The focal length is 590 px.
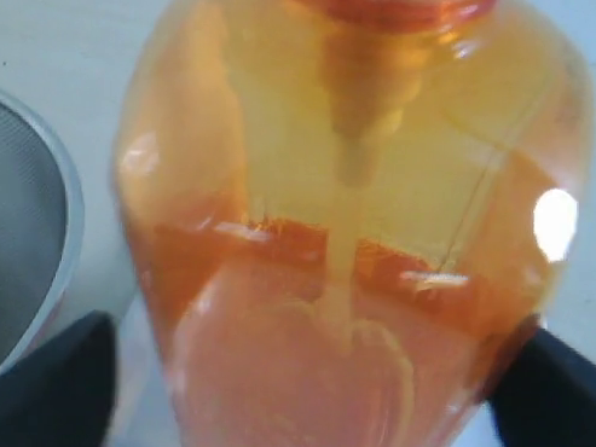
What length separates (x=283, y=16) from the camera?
0.48 meters

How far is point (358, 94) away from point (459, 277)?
165mm

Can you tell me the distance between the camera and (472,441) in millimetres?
265

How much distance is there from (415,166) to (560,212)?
9.1 centimetres

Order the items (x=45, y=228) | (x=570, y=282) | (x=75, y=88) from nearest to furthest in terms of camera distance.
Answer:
(x=45, y=228) → (x=570, y=282) → (x=75, y=88)

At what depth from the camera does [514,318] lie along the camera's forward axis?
12.07 inches

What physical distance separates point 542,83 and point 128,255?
328mm

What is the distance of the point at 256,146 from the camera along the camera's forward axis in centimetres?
38.0

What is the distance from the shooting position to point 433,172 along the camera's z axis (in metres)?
0.38

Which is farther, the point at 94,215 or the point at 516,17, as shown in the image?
the point at 516,17

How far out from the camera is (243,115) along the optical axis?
39.7cm

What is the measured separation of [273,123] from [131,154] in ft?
0.31

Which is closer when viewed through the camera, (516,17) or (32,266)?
(32,266)

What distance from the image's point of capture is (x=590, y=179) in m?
0.38

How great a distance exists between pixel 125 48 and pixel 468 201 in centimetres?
26.8

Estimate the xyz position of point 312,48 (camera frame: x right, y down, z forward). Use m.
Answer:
(0.011, -0.136, 0.459)

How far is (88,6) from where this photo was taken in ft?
1.53

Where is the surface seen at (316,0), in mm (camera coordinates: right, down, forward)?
(15, -183, 484)

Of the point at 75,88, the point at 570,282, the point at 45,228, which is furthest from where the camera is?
the point at 75,88

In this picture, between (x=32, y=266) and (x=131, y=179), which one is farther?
(x=131, y=179)

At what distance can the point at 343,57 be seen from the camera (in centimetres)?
45.3

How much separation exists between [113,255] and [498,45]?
33.9 cm

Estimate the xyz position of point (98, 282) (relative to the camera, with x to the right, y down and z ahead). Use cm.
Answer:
(-10.1, 2.9, 30.5)
